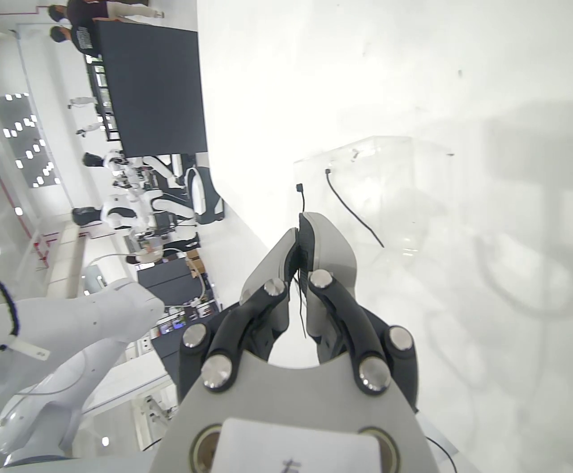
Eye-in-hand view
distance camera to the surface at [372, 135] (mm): 179
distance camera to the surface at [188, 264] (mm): 4796
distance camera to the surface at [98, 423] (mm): 3129
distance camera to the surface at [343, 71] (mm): 185
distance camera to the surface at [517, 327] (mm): 128
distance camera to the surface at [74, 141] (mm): 4413
